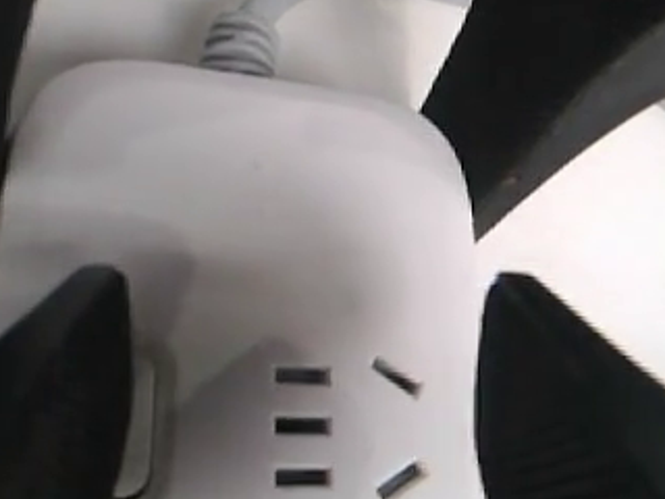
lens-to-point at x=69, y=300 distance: 106 mm.
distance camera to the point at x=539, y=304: 111 mm.
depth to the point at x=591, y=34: 140 mm.
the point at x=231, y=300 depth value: 145 mm.
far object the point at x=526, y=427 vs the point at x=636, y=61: The point at x=636, y=61.
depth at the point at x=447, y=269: 162 mm.
